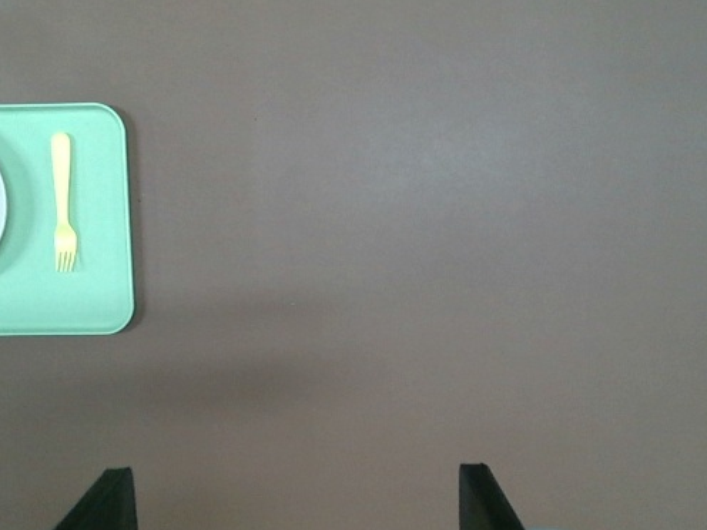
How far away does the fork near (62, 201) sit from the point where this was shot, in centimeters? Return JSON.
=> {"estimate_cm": 62.3}
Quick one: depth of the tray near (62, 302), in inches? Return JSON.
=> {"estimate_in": 25.0}
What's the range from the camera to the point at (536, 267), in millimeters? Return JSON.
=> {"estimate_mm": 642}
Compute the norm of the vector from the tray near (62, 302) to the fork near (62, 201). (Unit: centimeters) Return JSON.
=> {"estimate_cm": 11.8}
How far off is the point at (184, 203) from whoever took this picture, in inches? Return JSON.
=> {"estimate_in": 24.7}
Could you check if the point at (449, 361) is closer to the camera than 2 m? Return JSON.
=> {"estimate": true}
